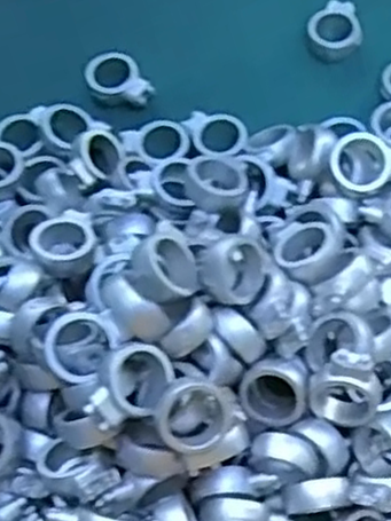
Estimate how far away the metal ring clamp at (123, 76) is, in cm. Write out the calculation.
Edge pixels: (85, 82), (150, 83)
Actual size ≈ 3.3 cm
Apparent size = √((150 - 85)² + (83 - 82)²) = 65 px
Focal length ≈ 810 px
Depth = focal length × actual size / apparent size = 810 × 3.3 / 65 = 41.1 cm
